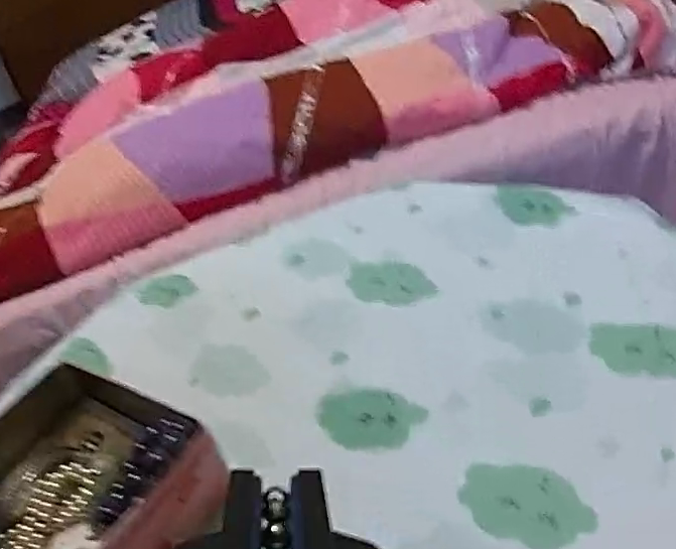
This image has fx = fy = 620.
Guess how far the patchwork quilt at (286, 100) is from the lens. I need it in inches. 37.8 inches
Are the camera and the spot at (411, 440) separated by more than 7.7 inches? yes
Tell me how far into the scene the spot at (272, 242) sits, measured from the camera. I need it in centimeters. 52.1 centimeters
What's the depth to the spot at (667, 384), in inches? 11.9 inches
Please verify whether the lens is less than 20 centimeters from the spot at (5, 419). no
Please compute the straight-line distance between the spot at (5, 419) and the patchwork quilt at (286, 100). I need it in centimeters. 72.6 centimeters
